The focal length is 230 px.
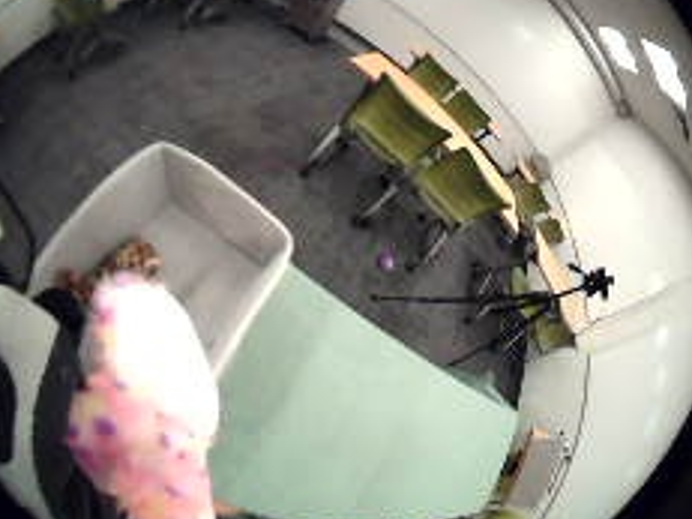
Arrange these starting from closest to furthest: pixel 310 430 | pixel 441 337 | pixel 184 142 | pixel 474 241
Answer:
1. pixel 310 430
2. pixel 184 142
3. pixel 441 337
4. pixel 474 241

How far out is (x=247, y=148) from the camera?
1.35m

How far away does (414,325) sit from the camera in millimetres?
1625

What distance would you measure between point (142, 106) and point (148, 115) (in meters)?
0.14

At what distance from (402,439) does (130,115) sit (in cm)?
219.6

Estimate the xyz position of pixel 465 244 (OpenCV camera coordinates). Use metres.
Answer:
(1.355, -0.161, 2.414)

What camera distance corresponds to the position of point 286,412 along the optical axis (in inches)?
13.03

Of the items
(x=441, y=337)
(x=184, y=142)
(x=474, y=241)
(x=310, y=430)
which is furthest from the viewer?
(x=474, y=241)

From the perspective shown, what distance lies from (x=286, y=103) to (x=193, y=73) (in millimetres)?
922

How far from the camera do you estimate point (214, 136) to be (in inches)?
48.87

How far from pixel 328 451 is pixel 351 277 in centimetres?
114.8

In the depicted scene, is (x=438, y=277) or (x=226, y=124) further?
(x=438, y=277)

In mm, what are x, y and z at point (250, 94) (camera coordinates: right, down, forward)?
(-790, -1439, 1551)

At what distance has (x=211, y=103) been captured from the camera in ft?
4.30

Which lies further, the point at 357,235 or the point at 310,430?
the point at 357,235

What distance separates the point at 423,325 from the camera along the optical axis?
1672 millimetres

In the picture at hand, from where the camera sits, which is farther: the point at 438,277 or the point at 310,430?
the point at 438,277

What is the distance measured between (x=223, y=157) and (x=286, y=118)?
0.73 m

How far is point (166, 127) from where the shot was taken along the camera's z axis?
3.474ft

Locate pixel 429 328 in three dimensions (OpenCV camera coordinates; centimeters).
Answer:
(66.2, 53.6, 169.7)

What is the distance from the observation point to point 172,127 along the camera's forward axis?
3.556ft

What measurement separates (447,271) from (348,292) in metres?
1.14

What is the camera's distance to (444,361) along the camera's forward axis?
1674 millimetres
